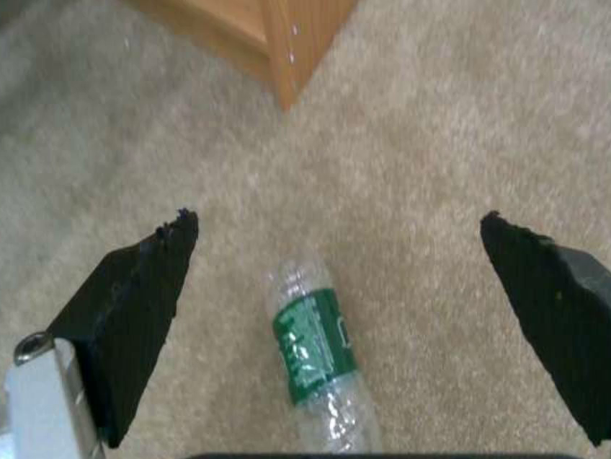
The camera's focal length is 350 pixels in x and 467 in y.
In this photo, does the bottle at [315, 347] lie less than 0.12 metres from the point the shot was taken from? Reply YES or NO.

NO

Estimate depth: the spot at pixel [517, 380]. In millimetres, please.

Maybe 284 millimetres.

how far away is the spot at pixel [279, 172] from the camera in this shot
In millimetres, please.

Its depth is about 383 millimetres.

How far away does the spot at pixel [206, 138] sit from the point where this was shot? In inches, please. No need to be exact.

Close to 16 inches.

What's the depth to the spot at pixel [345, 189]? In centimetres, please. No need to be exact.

I'd estimate 37 centimetres.

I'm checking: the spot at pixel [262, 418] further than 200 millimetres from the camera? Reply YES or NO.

YES

